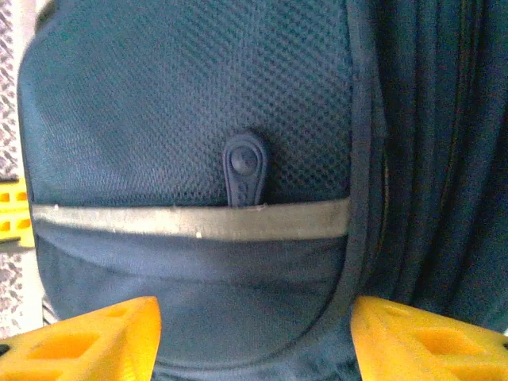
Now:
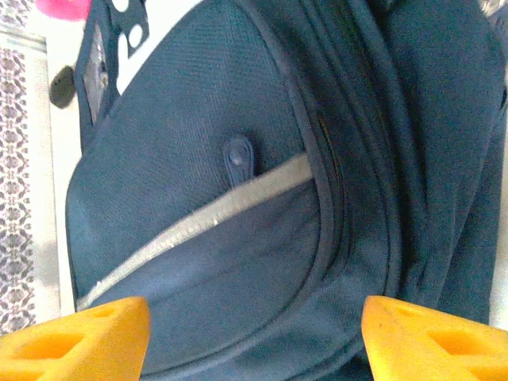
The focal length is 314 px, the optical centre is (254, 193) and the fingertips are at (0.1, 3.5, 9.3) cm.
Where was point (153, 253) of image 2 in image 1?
[125, 228]
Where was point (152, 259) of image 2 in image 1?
[122, 232]
